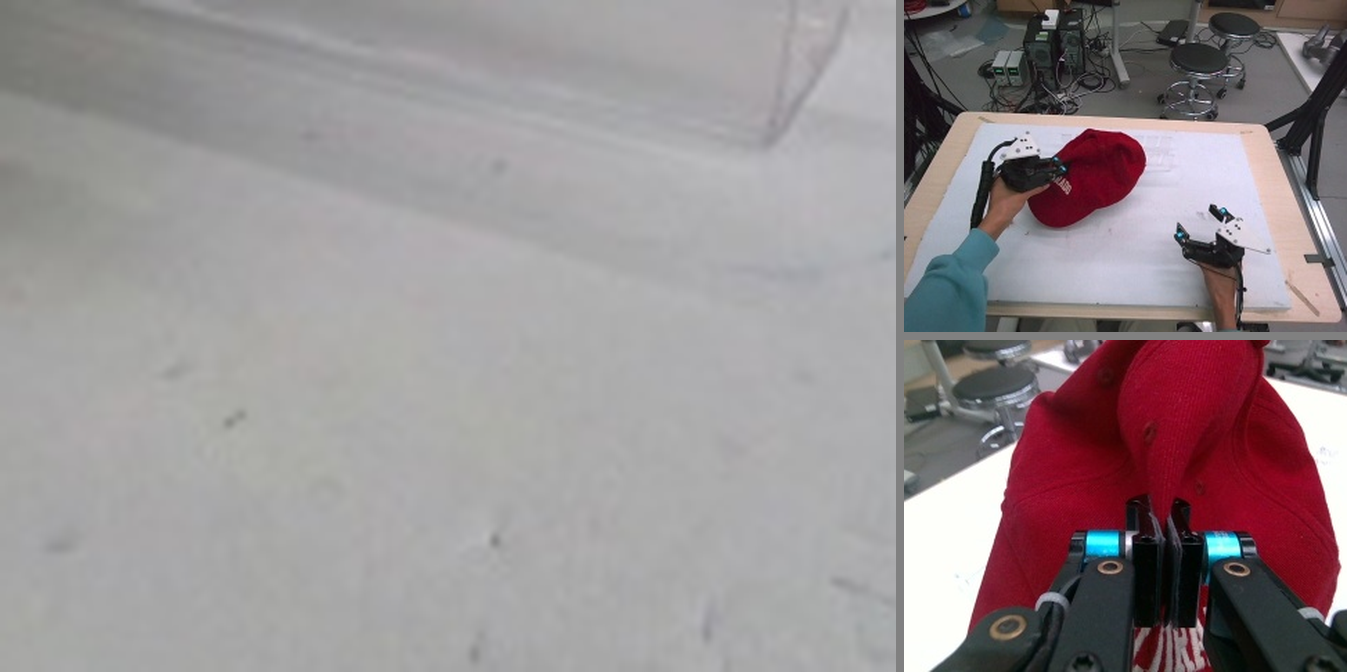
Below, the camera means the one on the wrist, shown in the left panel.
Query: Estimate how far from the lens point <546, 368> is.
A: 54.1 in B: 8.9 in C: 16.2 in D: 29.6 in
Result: B
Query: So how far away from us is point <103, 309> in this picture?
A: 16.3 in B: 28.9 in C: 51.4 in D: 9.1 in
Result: D
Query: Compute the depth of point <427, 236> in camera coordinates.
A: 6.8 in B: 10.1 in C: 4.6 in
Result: B
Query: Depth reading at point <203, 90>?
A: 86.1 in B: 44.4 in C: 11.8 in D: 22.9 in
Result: C
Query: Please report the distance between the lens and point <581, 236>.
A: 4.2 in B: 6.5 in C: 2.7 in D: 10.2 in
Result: D
